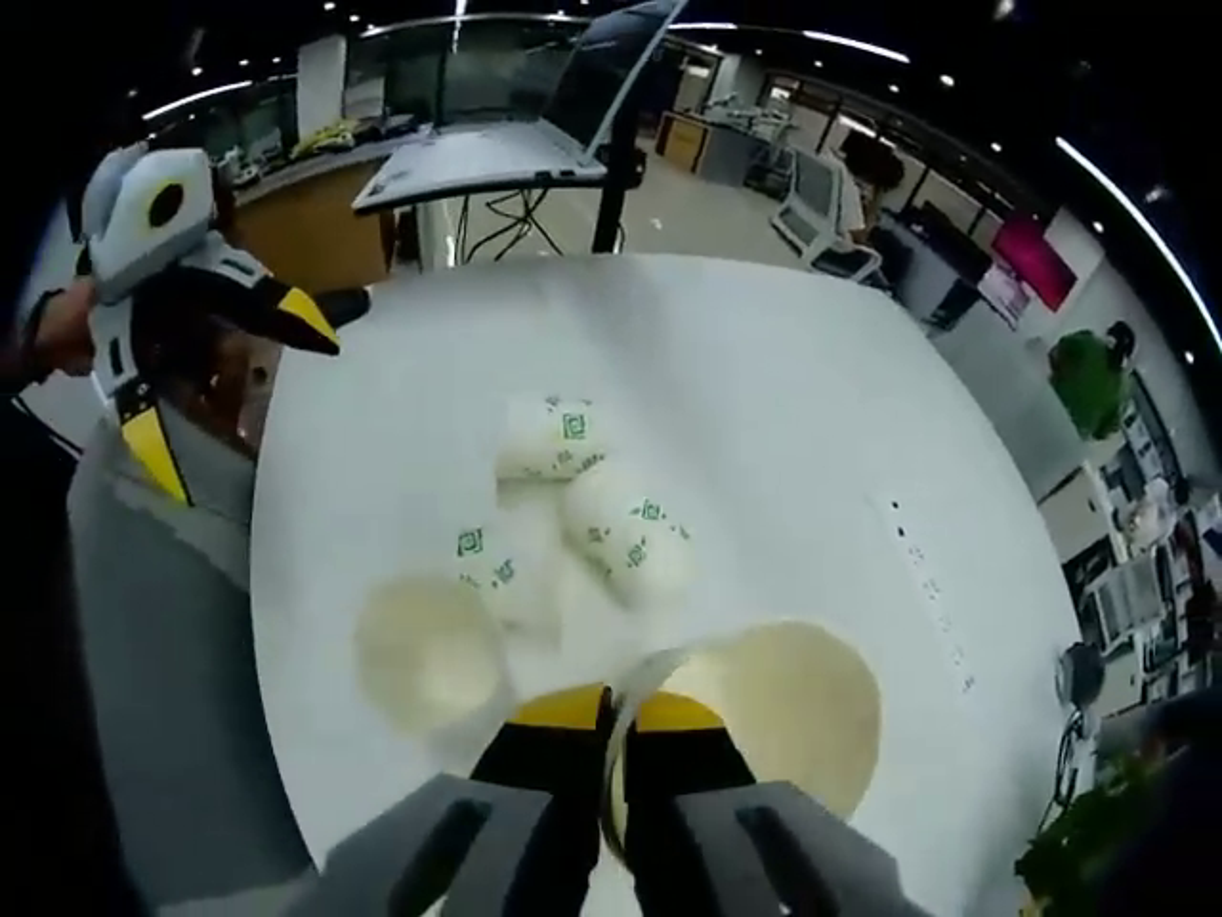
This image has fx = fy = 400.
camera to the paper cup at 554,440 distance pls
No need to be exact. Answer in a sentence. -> The estimated depth of the paper cup at 554,440 from the camera is 27 cm.
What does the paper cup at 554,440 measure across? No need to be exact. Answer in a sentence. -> The paper cup at 554,440 is roughly 7 cm across.
